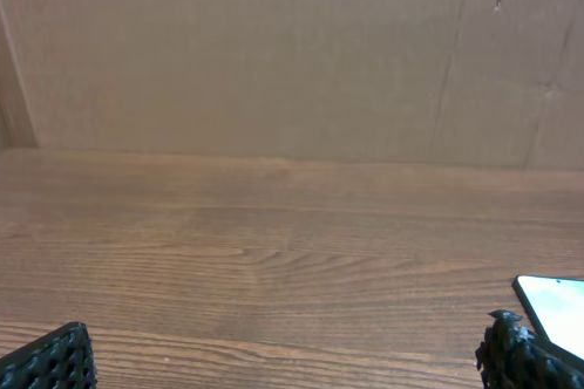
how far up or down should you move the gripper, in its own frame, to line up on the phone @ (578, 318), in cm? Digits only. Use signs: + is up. -14.4
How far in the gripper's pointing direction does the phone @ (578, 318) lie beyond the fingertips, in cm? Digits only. 16.7
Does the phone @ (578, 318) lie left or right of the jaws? right
